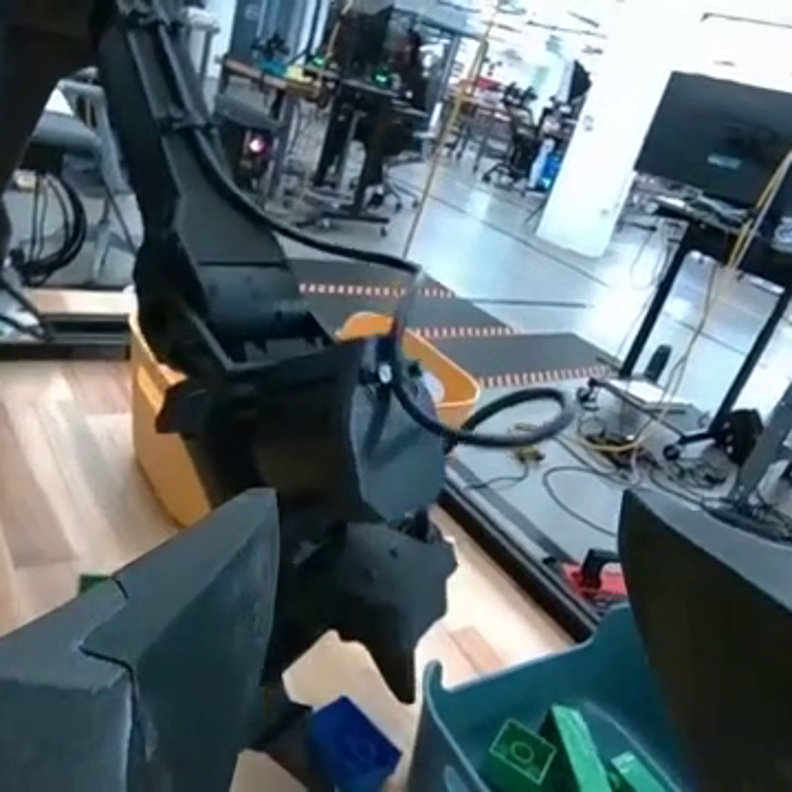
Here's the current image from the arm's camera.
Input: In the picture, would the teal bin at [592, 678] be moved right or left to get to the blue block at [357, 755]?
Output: Left.
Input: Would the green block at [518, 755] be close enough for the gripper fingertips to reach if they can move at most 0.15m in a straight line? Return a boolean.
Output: False
